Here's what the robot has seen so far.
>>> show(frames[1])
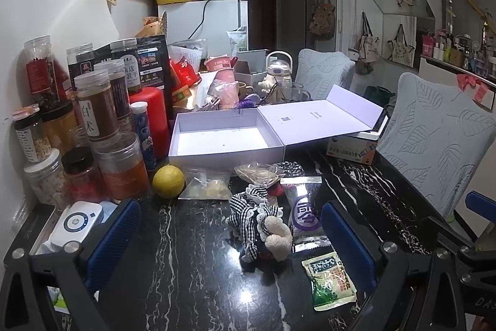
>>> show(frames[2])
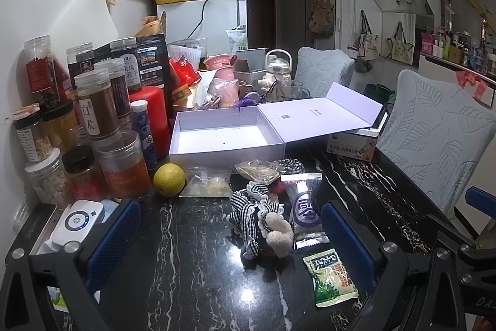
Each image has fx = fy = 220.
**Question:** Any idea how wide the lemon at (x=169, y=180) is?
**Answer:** Around 2.2 inches across.

